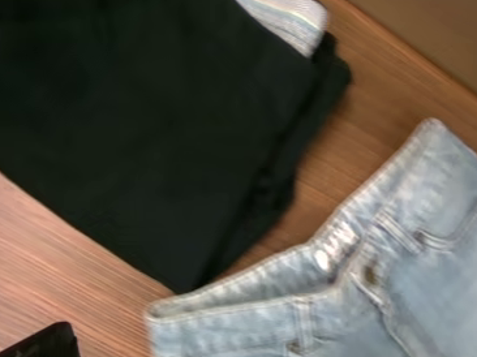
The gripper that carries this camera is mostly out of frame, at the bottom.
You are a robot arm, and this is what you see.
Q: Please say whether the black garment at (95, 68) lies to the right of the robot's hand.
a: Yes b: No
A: b
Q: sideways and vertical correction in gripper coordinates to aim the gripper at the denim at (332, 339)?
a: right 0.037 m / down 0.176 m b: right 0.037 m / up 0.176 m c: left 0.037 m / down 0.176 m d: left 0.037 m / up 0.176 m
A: a
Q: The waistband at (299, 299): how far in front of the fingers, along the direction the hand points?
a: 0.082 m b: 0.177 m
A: b
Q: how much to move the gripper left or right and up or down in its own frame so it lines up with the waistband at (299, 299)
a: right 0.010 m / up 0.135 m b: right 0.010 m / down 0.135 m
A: b
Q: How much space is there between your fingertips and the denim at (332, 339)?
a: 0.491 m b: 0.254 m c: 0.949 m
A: b
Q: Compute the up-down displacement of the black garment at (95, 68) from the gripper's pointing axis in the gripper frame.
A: Up 0.017 m.
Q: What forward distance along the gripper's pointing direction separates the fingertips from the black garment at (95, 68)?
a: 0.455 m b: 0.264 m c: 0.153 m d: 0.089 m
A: b
